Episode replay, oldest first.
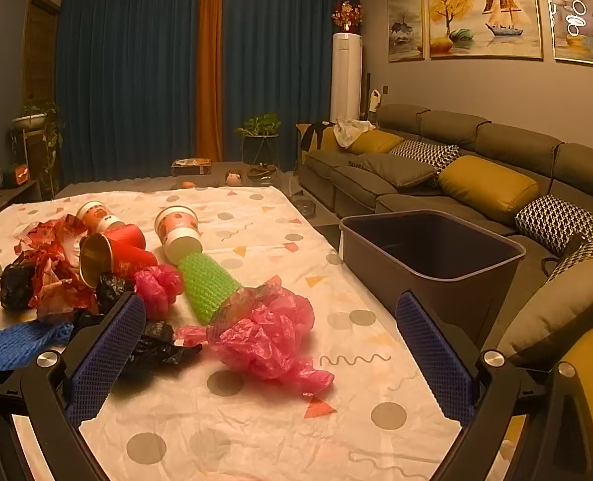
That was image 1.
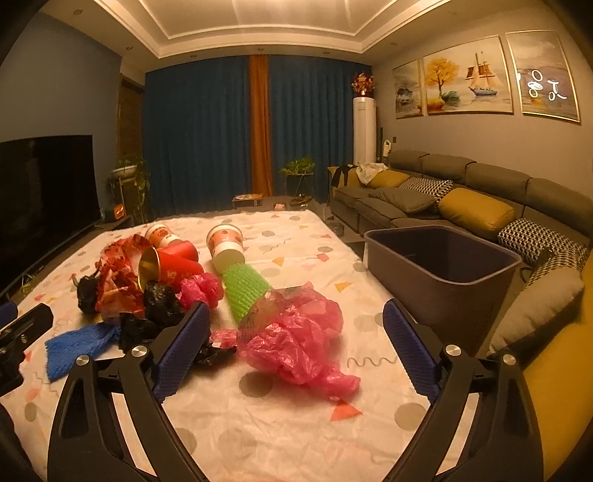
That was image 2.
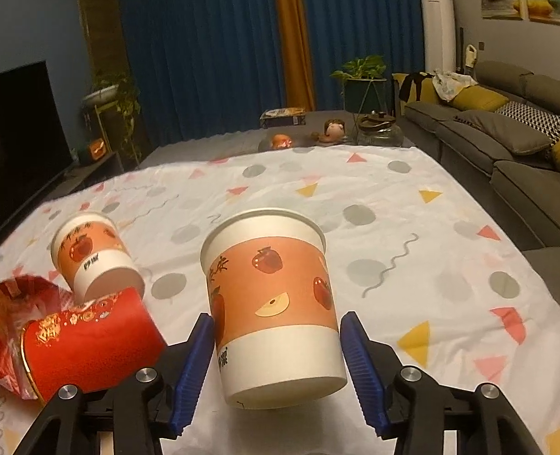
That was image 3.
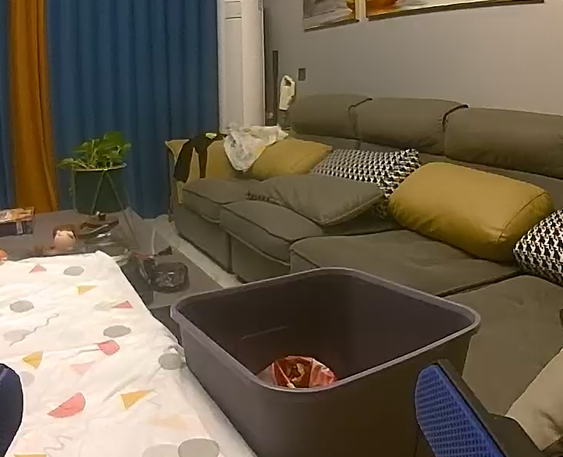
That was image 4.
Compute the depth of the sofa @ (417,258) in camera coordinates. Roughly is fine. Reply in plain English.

Looks like 63 inches.

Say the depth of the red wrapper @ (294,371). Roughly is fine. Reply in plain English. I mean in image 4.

Roughly 20 inches from the viewpoint.

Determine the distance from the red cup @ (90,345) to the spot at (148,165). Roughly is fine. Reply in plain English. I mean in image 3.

It comes to 114 inches.

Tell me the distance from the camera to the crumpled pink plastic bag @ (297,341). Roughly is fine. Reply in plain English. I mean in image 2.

I'd estimate 7 inches.

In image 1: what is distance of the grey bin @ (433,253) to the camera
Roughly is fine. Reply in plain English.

It's about 22 inches away.

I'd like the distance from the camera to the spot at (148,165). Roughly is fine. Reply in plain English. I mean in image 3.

Estimated at 103 inches.

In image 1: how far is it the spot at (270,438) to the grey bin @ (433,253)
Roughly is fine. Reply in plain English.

Approximately 18 inches.

